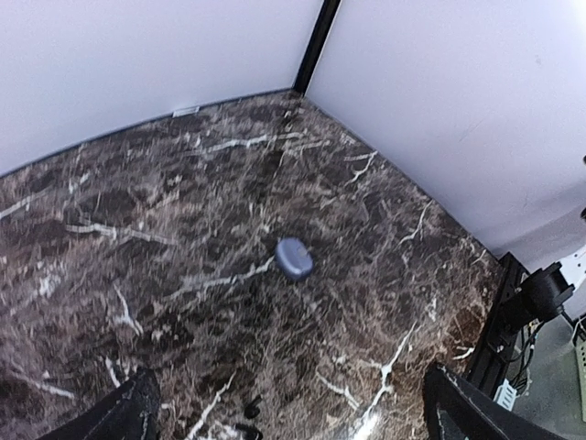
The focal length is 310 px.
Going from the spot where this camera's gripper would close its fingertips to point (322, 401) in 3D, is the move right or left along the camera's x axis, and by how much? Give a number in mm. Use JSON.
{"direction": "right", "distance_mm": 41}

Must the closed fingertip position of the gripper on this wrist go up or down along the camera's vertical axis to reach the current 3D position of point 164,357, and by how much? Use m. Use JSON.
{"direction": "down", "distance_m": 0.097}

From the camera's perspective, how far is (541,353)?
17.80 inches

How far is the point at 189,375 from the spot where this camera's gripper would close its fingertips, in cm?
26.4

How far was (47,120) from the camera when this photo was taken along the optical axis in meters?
0.411

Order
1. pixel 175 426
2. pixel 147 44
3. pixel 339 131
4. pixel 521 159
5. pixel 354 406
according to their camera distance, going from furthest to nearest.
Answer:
pixel 339 131, pixel 521 159, pixel 147 44, pixel 354 406, pixel 175 426

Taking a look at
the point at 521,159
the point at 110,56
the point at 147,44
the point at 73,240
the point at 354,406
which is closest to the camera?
the point at 354,406

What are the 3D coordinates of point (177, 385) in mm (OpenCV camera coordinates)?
(-116, 176, 293)

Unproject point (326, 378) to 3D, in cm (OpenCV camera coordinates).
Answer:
(4.9, 18.9, 34.5)

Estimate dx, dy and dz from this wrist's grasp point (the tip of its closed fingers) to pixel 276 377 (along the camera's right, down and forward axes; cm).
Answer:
(-1.3, 12.5, 23.9)

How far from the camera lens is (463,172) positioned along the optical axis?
65.2 cm

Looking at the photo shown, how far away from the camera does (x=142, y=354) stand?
0.303m

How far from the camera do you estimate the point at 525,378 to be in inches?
15.86

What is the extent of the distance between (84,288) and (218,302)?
6.75 inches

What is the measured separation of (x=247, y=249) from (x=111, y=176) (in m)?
0.252

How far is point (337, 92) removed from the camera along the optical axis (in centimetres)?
81.0

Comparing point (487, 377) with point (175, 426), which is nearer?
point (175, 426)

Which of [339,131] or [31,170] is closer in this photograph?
[31,170]

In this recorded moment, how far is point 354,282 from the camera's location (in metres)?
0.450

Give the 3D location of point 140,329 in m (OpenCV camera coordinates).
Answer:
(-0.166, 0.124, 0.321)

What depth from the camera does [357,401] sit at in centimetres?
33.3

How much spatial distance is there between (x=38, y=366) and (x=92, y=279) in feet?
0.428

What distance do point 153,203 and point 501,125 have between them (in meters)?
0.690

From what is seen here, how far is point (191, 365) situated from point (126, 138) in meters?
0.411

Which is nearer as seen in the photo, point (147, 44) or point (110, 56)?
point (110, 56)

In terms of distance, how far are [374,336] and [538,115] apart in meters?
0.550

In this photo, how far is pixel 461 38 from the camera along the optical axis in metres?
0.521
